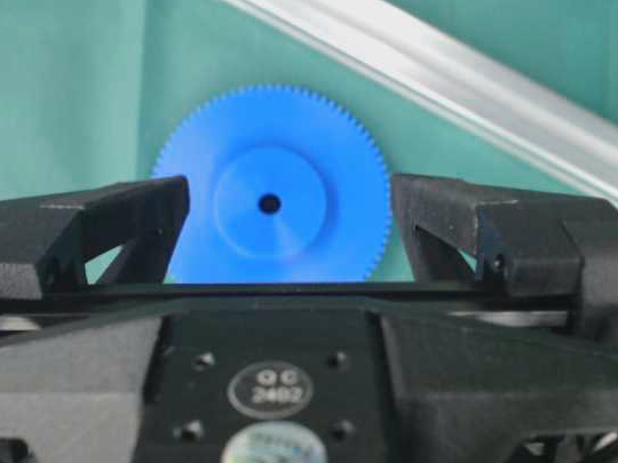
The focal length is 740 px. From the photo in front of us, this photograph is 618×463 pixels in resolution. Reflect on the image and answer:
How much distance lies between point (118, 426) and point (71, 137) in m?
0.321

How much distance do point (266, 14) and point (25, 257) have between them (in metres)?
0.277

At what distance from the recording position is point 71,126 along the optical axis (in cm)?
38.0

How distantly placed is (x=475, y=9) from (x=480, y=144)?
2.61 inches

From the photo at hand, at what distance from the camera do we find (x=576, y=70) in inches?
14.61

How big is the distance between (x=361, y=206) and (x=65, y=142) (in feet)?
0.510

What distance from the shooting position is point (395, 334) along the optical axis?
0.316 ft

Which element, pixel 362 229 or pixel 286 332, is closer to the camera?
pixel 286 332

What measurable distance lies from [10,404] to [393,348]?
0.046 meters

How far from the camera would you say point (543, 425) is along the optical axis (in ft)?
0.285

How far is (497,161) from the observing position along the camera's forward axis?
374mm

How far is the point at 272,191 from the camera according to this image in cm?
36.5

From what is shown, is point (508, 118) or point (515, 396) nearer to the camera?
point (515, 396)

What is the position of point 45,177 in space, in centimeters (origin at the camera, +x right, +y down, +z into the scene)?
(-13.6, -2.8, 38.0)

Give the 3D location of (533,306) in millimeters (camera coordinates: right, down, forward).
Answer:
(36, 12, 121)

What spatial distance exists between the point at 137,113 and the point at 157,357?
1.010 ft

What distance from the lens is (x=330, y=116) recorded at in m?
0.366

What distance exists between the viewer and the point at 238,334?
0.093 m

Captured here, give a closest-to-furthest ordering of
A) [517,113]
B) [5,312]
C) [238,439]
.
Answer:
[238,439] → [5,312] → [517,113]

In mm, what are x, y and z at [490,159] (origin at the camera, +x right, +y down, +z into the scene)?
(90, -36, 374)

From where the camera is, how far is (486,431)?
8.5cm

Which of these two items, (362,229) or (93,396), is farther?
(362,229)

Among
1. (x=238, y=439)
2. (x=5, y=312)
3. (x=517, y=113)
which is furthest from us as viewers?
(x=517, y=113)
